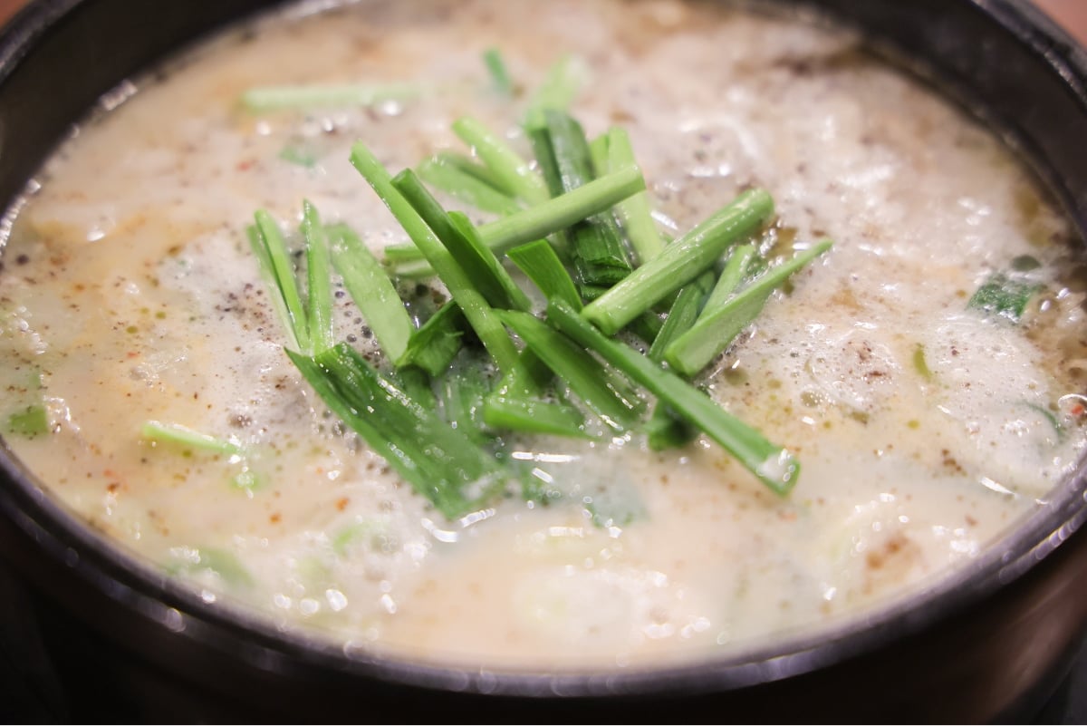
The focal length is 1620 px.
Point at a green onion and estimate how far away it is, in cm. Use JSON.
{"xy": [685, 402], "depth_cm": 22.0}
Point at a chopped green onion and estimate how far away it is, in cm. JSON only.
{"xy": [543, 217], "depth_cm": 24.1}
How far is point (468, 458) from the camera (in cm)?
22.2
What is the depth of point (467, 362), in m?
0.235
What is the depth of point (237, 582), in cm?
21.4
